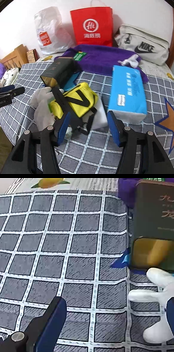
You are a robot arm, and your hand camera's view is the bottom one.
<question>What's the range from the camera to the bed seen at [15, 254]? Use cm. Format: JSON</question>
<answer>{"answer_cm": 26.3}</answer>
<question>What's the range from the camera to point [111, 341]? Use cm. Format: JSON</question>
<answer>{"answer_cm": 17.6}</answer>
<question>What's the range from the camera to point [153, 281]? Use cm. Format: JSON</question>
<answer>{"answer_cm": 20.2}</answer>
